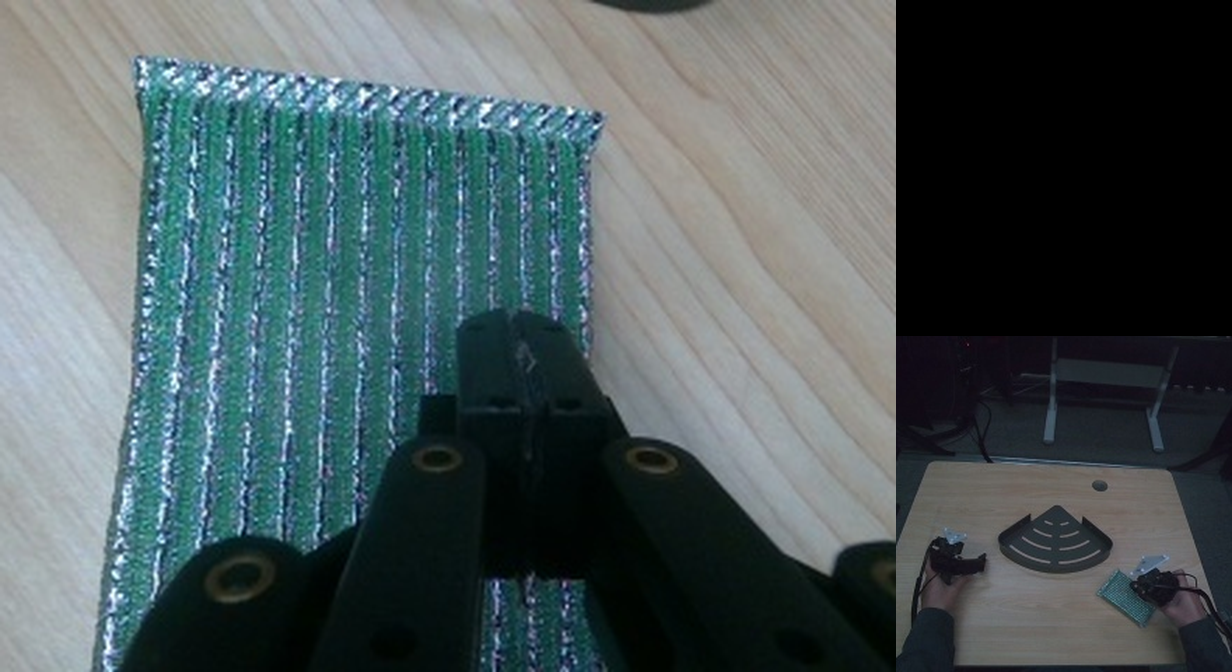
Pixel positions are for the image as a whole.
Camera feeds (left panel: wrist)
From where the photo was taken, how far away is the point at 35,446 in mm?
110

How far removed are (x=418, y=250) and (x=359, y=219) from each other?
12 mm

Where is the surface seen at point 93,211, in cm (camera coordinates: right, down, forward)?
(-7.1, -2.5, 12.0)

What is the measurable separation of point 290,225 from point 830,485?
0.419 ft

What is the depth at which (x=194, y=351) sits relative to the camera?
10.1cm

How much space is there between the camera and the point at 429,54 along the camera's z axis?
139 mm

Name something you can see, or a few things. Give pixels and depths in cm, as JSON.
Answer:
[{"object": "green scouring cloth", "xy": [317, 281], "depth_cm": 10.8}]

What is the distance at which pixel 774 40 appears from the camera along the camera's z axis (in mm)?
155

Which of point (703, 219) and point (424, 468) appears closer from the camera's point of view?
point (424, 468)

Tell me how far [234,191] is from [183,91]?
0.04 m

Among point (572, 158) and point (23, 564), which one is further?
point (572, 158)

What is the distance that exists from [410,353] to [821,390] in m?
0.10

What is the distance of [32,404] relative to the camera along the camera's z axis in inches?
4.39

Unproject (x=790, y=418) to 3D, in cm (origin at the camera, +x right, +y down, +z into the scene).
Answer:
(7.7, 1.9, 13.6)

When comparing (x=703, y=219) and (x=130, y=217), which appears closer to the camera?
(x=130, y=217)

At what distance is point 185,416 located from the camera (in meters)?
0.11

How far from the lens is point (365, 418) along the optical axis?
10.5 cm

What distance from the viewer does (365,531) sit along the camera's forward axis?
0.06 metres
